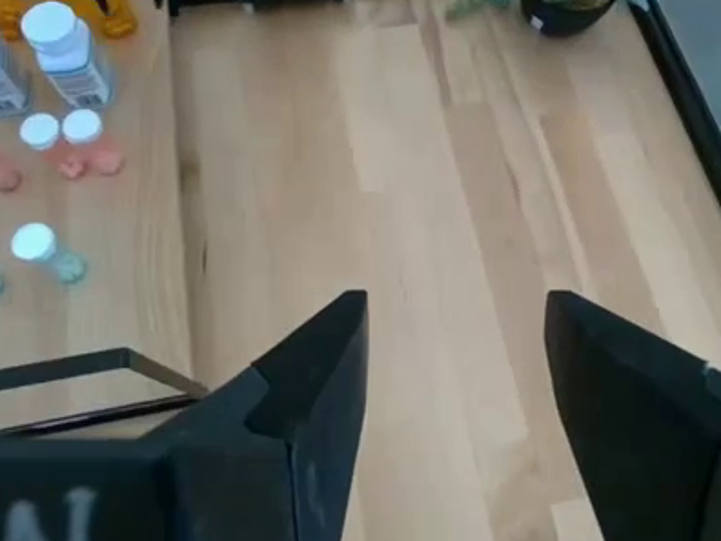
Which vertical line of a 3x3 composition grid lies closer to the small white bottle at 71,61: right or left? Left.
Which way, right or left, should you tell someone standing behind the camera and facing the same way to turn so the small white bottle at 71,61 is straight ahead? Left.
